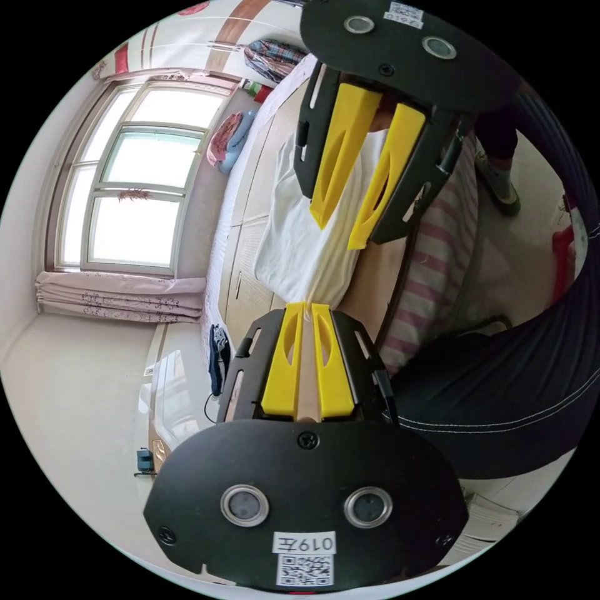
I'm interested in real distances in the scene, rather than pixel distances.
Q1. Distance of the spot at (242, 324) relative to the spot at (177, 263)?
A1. 8 ft

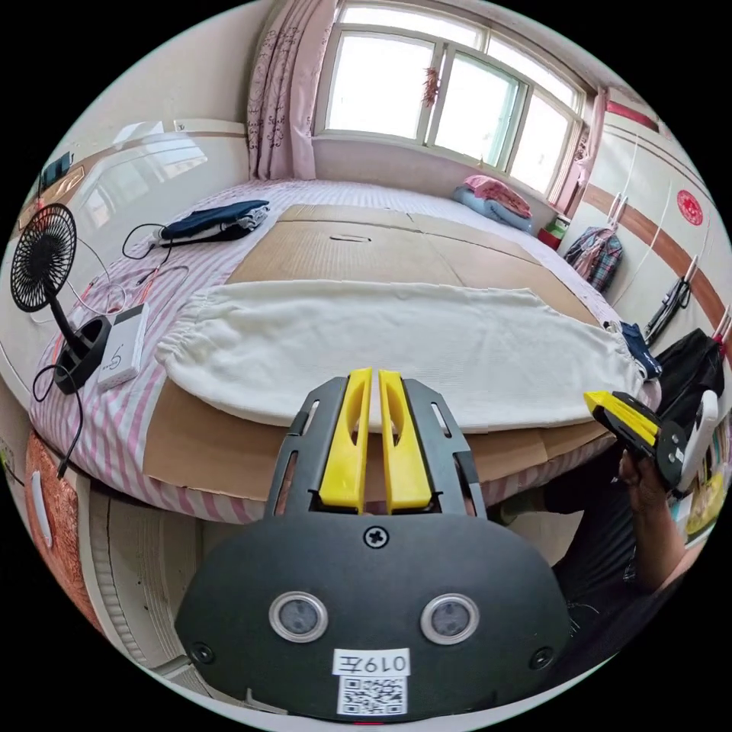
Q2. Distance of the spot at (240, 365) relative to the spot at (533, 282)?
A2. 4 ft

